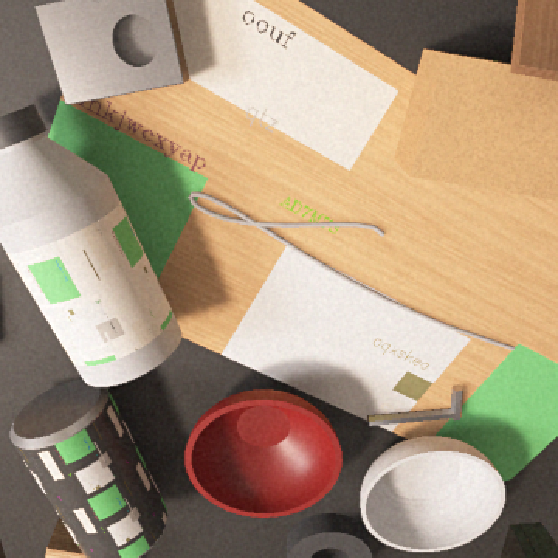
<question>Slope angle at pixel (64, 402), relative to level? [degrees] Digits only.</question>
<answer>90</answer>
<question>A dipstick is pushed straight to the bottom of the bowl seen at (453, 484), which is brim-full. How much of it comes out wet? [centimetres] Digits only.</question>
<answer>3.3</answer>
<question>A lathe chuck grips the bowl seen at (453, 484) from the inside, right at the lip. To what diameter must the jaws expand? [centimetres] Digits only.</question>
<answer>9.5</answer>
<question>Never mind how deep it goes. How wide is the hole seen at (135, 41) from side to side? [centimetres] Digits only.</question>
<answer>2.2</answer>
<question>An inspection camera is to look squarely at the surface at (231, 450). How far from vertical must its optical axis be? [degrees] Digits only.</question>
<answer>34</answer>
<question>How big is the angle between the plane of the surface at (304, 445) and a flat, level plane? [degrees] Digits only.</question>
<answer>37</answer>
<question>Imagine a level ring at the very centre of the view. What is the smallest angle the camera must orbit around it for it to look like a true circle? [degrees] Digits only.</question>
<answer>25</answer>
